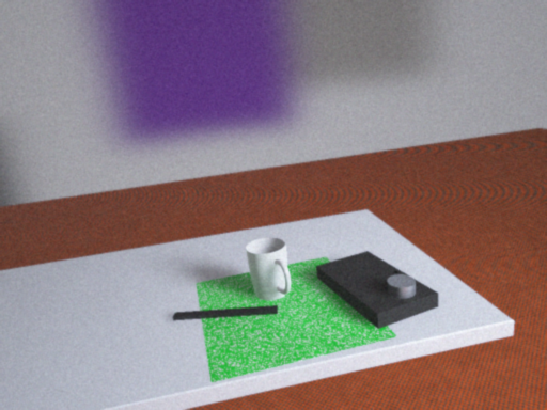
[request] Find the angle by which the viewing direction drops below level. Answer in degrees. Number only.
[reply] 18
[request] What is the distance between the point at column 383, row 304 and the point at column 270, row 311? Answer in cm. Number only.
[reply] 19.3
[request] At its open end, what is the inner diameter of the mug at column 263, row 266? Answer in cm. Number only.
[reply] 7.3
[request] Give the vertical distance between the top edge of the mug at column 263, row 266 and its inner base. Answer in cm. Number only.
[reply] 9.3
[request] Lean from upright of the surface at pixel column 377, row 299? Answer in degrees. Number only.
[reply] 90
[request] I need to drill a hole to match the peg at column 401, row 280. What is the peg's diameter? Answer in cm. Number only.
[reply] 4.6
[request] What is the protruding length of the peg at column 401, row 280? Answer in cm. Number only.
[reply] 2.0
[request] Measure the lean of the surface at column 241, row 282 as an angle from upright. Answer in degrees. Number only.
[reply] 90
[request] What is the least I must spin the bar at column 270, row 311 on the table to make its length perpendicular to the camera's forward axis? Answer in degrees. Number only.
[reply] 3
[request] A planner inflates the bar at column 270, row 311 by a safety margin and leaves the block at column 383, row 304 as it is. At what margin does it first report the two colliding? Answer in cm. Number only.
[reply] 11.3
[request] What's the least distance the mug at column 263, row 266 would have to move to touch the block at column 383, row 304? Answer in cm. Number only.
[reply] 6.7
